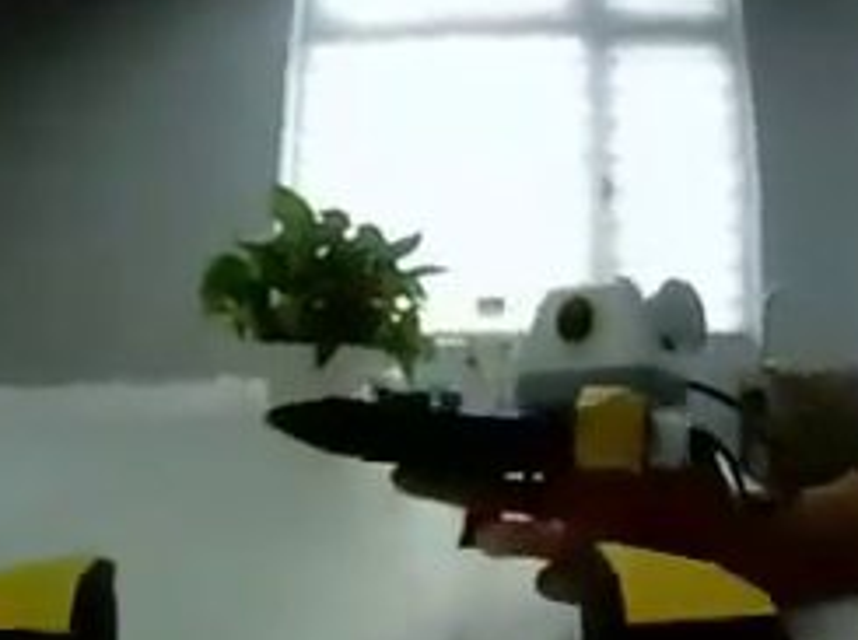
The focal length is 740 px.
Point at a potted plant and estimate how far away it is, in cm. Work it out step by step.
Position in the image: (330, 295)
Opposite edges: (207, 268), (427, 349)
Apparent size = √((427 - 207)² + (349 - 268)²) = 234 px
Real size ≈ 38.1 cm
Distance from the camera = focal length · real size / apparent size = 740 · 38.1 / 234 = 120.5 cm
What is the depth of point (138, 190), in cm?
296.9
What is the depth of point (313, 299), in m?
1.122
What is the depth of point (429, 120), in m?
2.770
